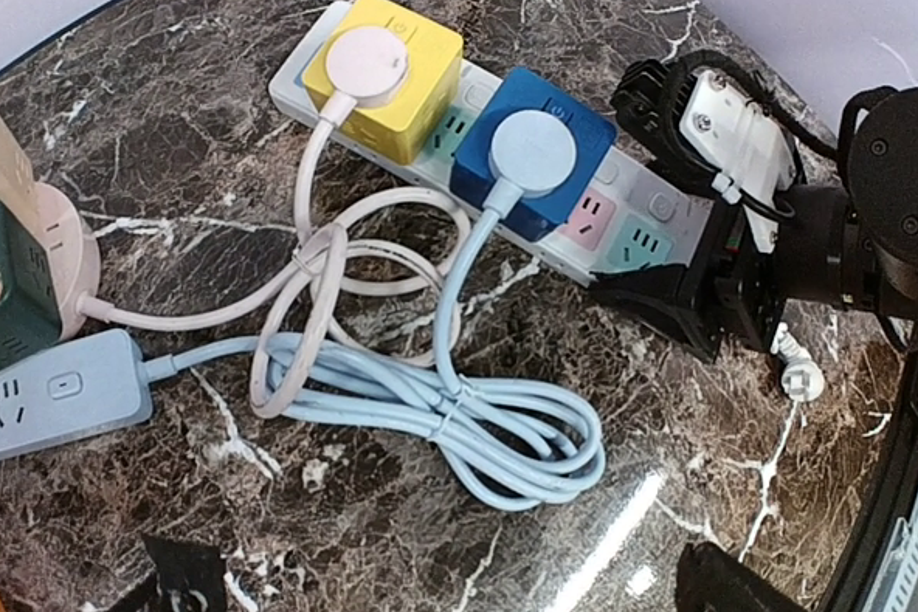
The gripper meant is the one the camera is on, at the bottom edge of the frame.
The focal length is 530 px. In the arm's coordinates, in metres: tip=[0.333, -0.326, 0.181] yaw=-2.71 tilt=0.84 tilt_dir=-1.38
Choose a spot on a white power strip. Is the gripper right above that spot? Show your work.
White power strip: pixel (630, 223)
Where the gripper would land: (375, 540)
Error right in the image ≈ 0.136 m
Error up in the image ≈ 0.169 m
Image right, in the arm's axes = (cos(yaw), sin(yaw)) = (cos(-2.71), sin(-2.71)) = (-0.908, -0.418)
Image up, in the arm's axes = (-sin(yaw), cos(yaw)) = (0.418, -0.908)
Move = error right × image right + error up × image up = 0.136 × (-0.908, -0.418) + 0.169 × (0.418, -0.908) = (-0.053, -0.210) m
New position = tip + move = (0.333, -0.326) + (-0.053, -0.210) = (0.280, -0.536) m
Length of the move = √((-0.053)² + (-0.210)²) = 0.217 m
Lined up (within 0.02 m)? 0.217 ≥ 0.02, so no
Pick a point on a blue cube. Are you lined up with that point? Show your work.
Blue cube: pixel (523, 92)
Where the gripper would land: (375, 540)
Error right in the image ≈ 0.050 m
Error up in the image ≈ 0.194 m
Image right, in the arm's axes = (cos(yaw), sin(yaw)) = (cos(-2.71), sin(-2.71)) = (-0.908, -0.418)
Image up, in the arm's axes = (-sin(yaw), cos(yaw)) = (0.418, -0.908)
Move = error right × image right + error up × image up = 0.050 × (-0.908, -0.418) + 0.194 × (0.418, -0.908) = (0.036, -0.197) m
New position = tip + move = (0.333, -0.326) + (0.036, -0.197) = (0.369, -0.523) m
Length of the move = √(0.036² + (-0.197)²) = 0.200 m
Lined up (within 0.02 m)? 0.200 ≥ 0.02, so no
